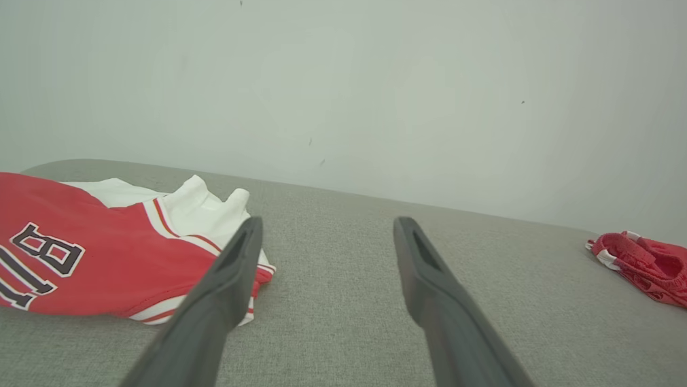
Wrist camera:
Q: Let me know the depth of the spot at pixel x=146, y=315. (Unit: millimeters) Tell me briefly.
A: Maybe 209 mm.
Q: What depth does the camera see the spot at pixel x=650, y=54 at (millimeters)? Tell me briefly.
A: 664 mm, roughly.
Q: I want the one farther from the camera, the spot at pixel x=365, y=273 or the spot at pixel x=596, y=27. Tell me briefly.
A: The spot at pixel x=596, y=27 is further.
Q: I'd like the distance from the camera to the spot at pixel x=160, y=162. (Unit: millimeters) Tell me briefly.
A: Depth: 564 mm.
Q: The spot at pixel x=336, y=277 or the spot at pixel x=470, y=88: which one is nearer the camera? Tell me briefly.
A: the spot at pixel x=336, y=277
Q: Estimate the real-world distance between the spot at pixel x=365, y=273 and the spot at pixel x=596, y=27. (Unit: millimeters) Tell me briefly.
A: Just about 656 mm.
